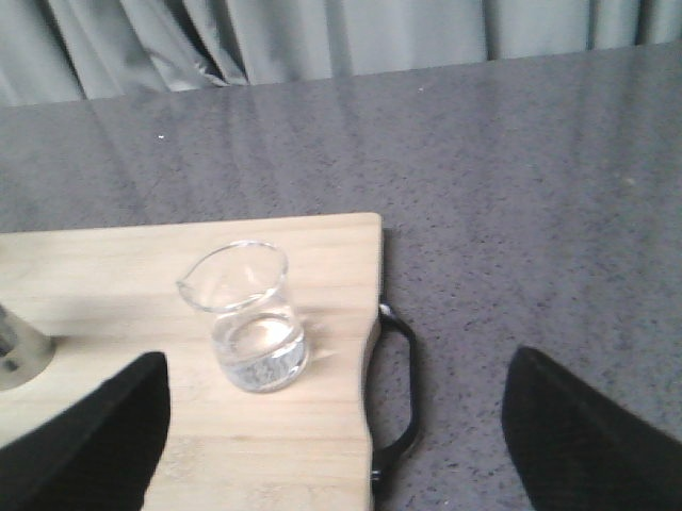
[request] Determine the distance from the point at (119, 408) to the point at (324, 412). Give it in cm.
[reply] 16.1
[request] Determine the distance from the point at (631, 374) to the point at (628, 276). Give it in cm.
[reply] 7.3
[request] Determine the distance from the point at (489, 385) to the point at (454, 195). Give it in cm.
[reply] 17.7
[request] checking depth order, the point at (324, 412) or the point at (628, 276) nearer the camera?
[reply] point at (324, 412)
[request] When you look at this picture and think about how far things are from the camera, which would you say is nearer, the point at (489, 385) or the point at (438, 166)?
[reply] point at (489, 385)
